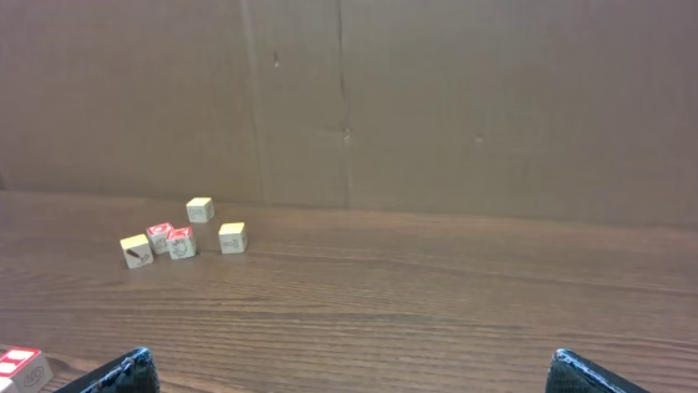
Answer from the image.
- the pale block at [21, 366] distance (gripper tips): 35.8 centimetres
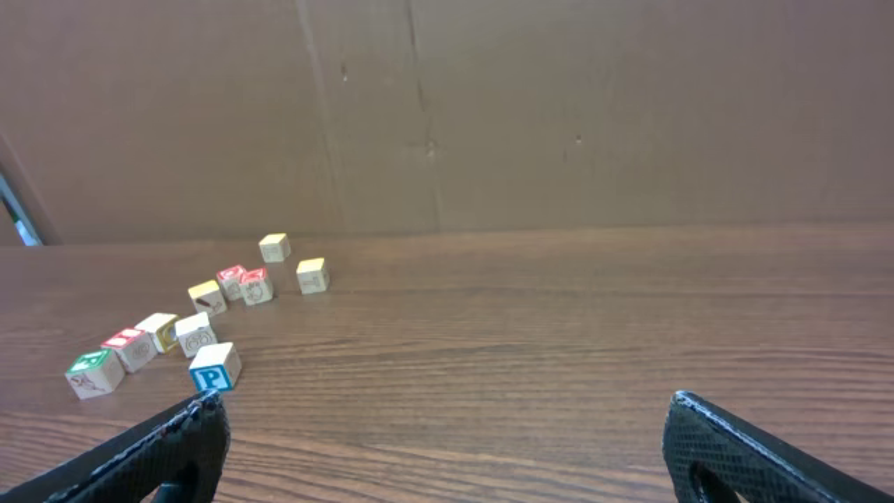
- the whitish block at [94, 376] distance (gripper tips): 44.9 centimetres
